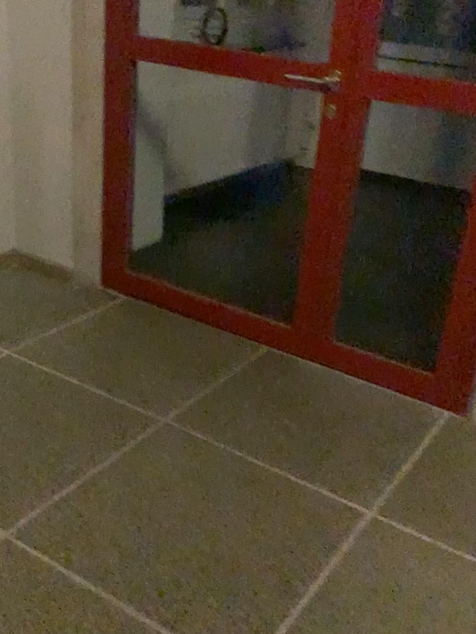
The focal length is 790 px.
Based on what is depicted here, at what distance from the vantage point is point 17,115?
11.2ft

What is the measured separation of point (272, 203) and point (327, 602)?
3218mm

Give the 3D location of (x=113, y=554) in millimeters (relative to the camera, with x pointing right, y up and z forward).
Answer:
(-312, -593, 2001)

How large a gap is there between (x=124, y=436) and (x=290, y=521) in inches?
24.1

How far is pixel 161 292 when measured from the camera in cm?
333

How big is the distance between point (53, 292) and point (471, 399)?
1776mm

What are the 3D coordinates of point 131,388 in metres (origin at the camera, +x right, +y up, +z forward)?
(-0.37, -0.25, 2.75)

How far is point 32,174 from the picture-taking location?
11.4ft

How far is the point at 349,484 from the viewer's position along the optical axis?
235 cm

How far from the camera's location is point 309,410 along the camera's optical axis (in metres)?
2.71

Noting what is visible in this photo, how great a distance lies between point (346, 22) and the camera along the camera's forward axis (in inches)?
98.0

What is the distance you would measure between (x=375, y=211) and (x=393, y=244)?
546 millimetres

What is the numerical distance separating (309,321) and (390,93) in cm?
87

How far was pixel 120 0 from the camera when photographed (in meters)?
2.89

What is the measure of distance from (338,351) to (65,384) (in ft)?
3.26

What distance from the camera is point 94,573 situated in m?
1.94

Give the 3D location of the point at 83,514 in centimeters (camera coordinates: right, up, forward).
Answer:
(-41, -52, 213)

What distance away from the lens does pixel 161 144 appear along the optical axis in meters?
4.17
